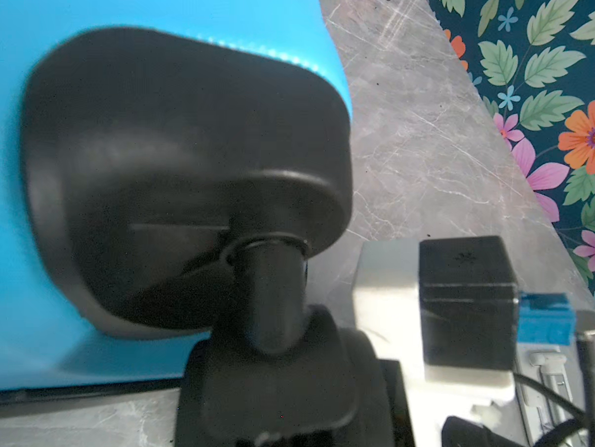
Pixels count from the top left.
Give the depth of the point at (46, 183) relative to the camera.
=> 0.057 metres
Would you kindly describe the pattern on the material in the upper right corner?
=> It has pink, orange and blue flowers with green leaves on a dark blue-green background.
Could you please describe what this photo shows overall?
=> A large, rounded black plastic part sits up close against a bright blue object, with a grey, veined surface behind them. To the lower right are a white block, a black block and a small blue piece, along with some dark cable. A colourful floral pattern fills the upper right corner.
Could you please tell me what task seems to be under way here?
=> The black part seems to be up against the bright blue object, perhaps to handle it, but the exact task isn't clear.
